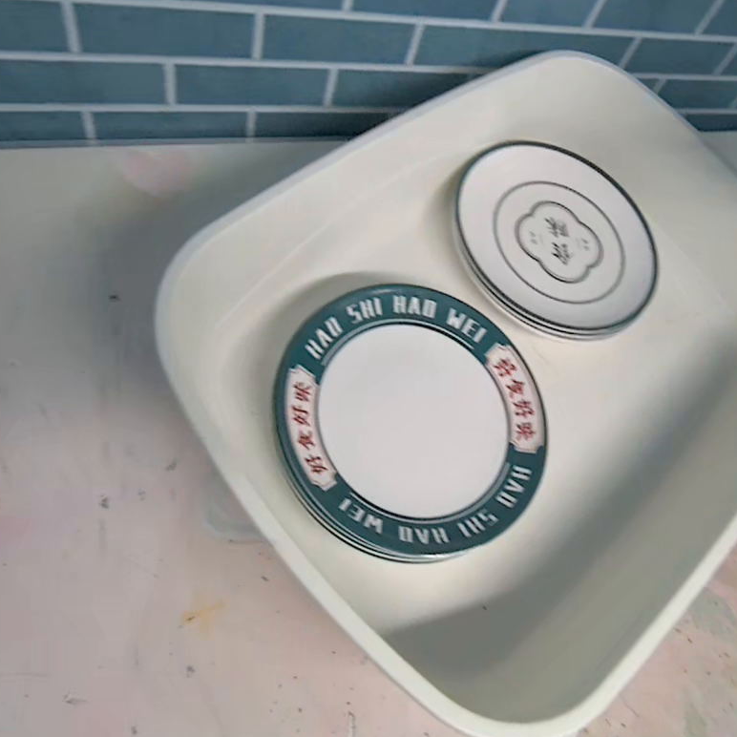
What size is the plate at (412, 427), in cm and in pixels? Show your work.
Real size ≈ 17.8 cm
Opposite edges: (367, 287), (452, 555)
Size in pixels = √((452 − 367)² + (555 − 287)²) = 281 px
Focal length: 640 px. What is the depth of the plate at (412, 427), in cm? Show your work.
Depth = focal length × real size / size in pixels = 640 × 17.8 / 281 = 40.5 cm
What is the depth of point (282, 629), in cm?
37.7
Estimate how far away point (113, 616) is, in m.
0.357
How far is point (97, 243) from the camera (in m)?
0.445
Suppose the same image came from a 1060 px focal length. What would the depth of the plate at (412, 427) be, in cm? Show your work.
Depth = focal length × real size / size in pixels = 1060 × 17.8 / 281 = 67.1 cm
